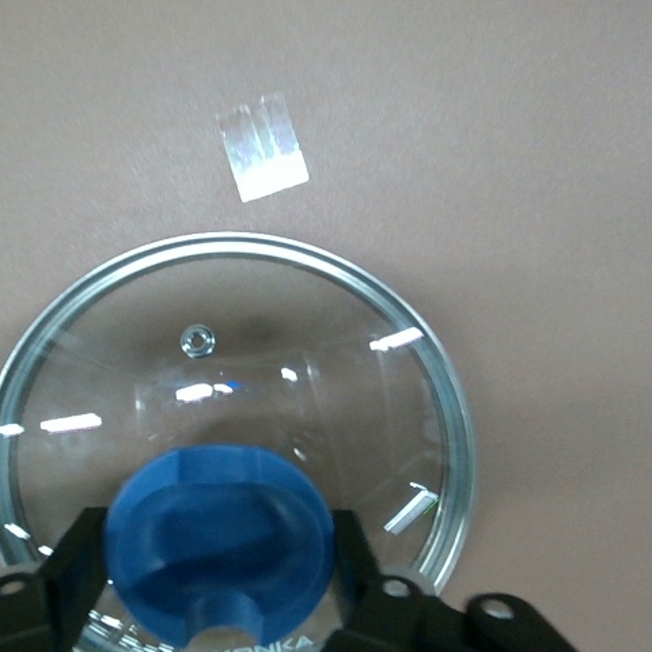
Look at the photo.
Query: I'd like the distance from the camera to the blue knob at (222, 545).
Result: 13.7 centimetres
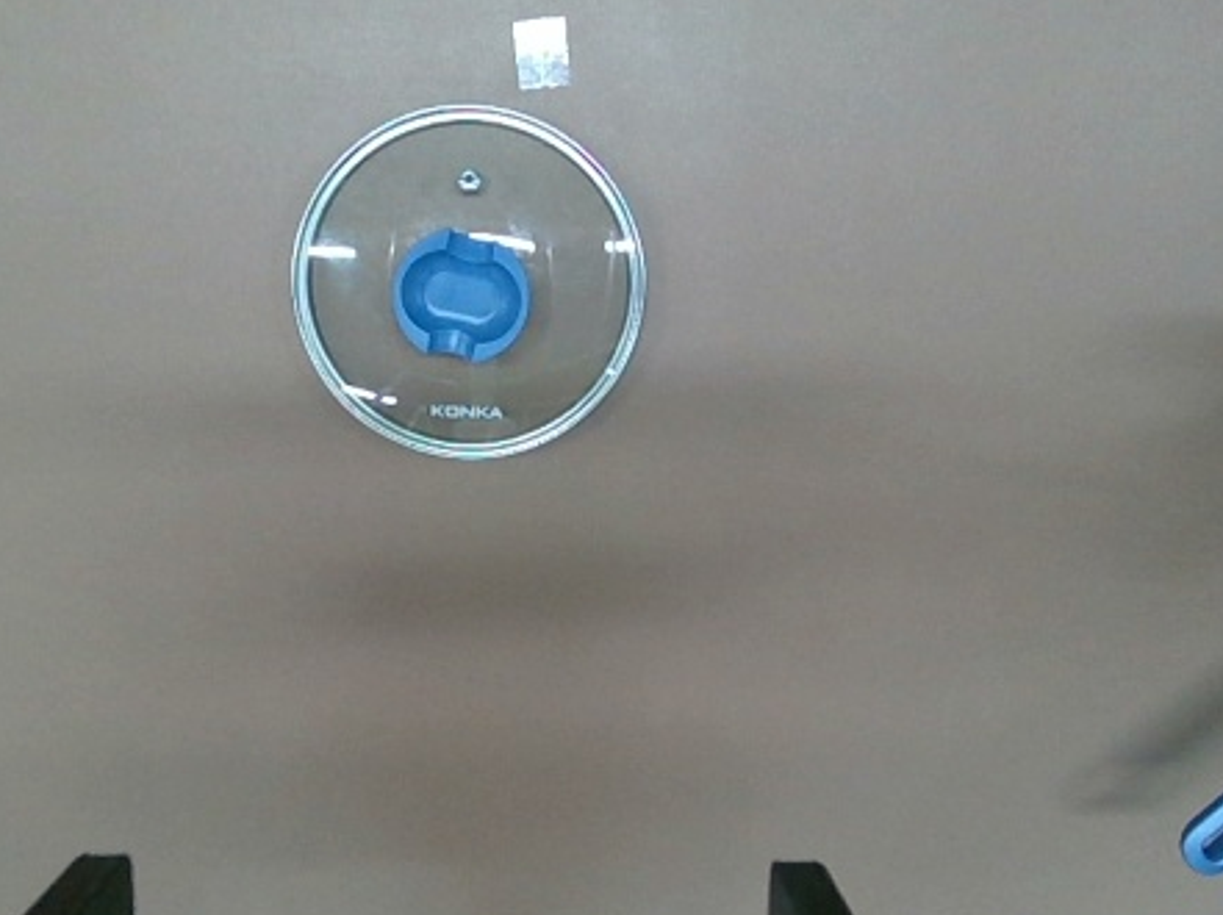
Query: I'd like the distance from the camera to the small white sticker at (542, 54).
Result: 49.9 centimetres
